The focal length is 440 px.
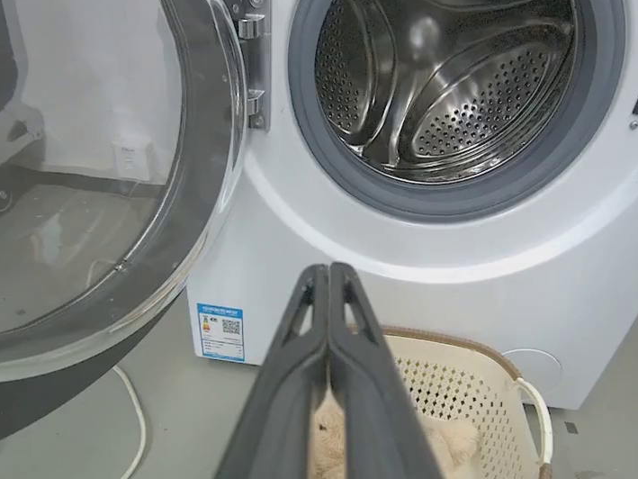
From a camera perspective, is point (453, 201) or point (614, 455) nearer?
point (453, 201)

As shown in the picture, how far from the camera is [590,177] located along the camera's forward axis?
48.3cm

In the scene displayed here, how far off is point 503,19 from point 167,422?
822mm

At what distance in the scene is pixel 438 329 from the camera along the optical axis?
1.975 ft

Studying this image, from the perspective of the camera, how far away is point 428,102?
0.82 m

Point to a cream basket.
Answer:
(524, 478)

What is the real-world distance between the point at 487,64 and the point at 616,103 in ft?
1.16

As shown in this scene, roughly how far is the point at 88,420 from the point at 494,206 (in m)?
0.63

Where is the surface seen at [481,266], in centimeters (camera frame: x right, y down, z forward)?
(20.8, 3.5, 55.4)

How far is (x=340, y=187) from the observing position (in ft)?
1.78

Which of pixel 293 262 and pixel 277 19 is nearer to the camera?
pixel 277 19

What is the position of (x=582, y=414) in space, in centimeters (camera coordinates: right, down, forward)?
(42.9, 28.6, 68.2)

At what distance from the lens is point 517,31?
71.4cm

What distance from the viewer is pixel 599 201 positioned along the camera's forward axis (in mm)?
493

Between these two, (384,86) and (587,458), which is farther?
(384,86)

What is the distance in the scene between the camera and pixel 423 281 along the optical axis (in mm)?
567

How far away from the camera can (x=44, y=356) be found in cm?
26.4

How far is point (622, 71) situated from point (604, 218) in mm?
160
